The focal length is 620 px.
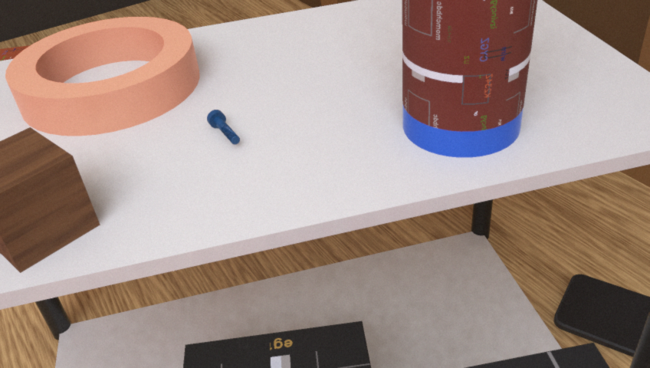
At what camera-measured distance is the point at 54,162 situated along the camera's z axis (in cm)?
25.5

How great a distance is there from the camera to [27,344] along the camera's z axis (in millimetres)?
588

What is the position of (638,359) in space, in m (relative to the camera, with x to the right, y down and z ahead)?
(0.204, 0.114, 0.403)

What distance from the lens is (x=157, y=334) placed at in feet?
1.884

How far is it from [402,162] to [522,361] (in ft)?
0.353

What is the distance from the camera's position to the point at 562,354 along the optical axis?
0.288 metres

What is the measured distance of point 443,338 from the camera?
545mm

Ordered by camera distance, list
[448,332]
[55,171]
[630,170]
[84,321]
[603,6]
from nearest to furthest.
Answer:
[55,171], [448,332], [84,321], [603,6], [630,170]

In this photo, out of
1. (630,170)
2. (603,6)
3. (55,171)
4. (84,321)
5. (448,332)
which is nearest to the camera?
(55,171)

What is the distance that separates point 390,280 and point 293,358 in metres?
0.187

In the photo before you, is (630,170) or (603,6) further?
(630,170)

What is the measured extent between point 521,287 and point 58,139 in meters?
0.439

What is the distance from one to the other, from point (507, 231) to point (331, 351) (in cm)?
29.5

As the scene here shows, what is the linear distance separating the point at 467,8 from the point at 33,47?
27.6 cm

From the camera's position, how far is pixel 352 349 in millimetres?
445

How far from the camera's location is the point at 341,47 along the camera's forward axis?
1.340 feet

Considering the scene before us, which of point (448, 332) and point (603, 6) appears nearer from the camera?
point (448, 332)

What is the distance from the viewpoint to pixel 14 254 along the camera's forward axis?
255mm

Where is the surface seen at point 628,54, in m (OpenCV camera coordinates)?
(0.321, -0.138, 0.656)

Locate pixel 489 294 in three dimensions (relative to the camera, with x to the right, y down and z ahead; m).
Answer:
(0.154, 0.103, 0.581)

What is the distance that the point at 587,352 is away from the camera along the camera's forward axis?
288 mm

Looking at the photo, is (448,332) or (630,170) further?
(630,170)

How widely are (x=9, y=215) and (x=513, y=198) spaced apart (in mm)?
568
